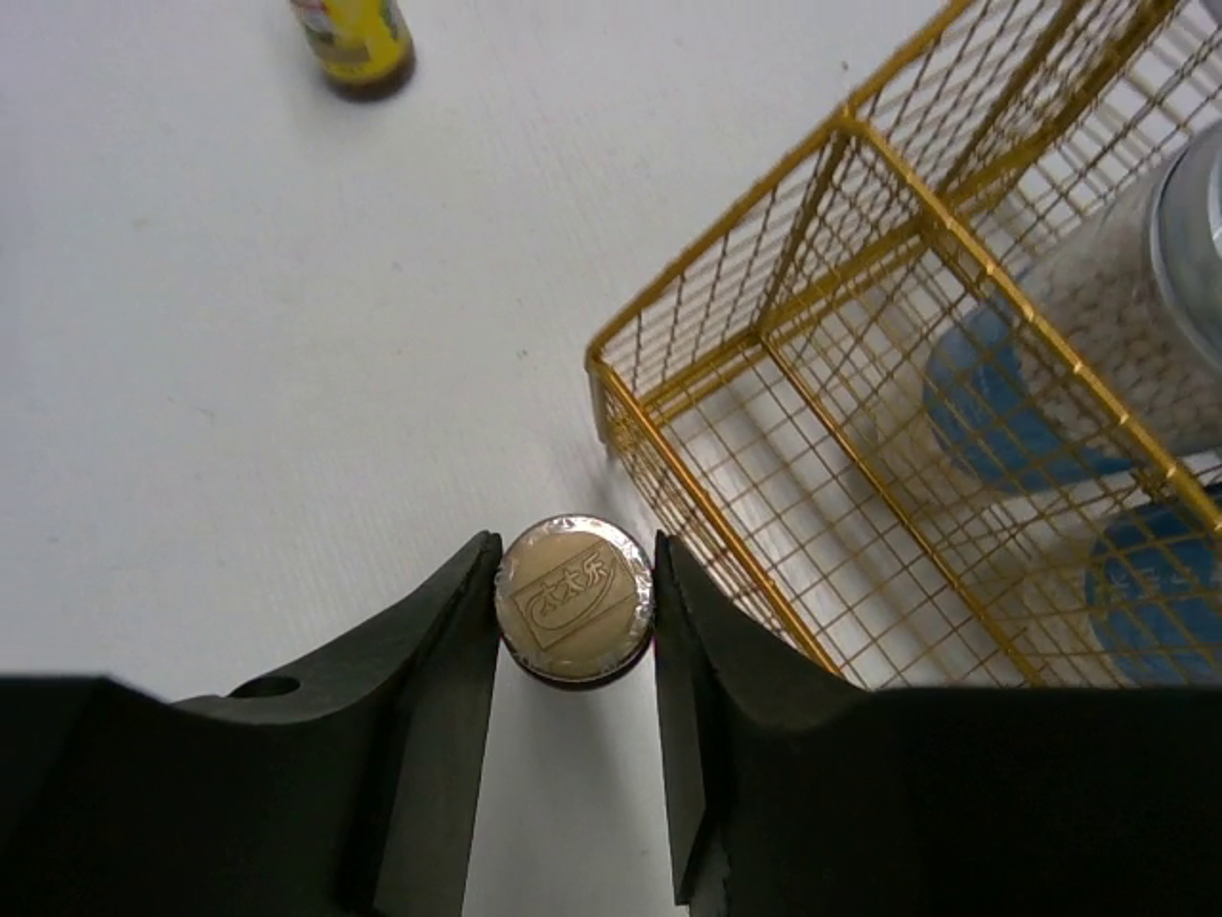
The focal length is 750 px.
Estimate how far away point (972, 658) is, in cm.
28.1
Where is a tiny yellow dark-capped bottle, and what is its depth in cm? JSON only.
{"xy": [363, 46], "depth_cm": 31.7}
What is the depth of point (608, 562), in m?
0.131
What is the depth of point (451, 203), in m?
0.334
